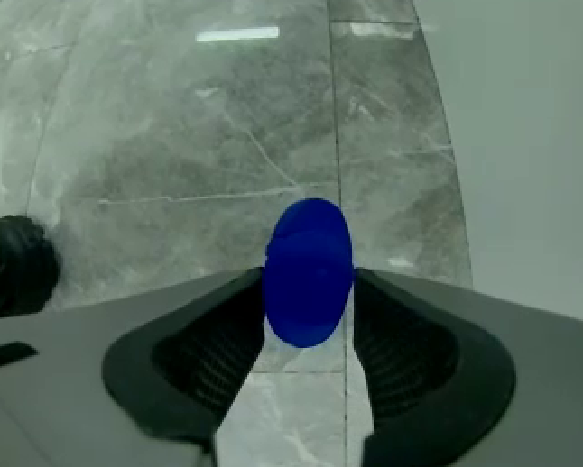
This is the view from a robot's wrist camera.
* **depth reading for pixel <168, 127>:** 28.3 centimeters
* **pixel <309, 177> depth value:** 27.1 centimeters
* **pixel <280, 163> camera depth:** 27.3 centimeters
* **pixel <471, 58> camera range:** 19.4 centimeters
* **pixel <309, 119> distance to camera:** 27.0 centimeters
